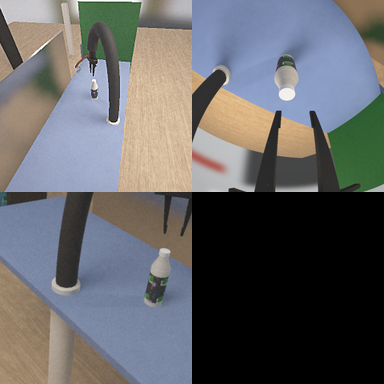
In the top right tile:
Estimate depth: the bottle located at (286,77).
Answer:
Approximately 179 mm
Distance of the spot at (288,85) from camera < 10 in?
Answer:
Yes
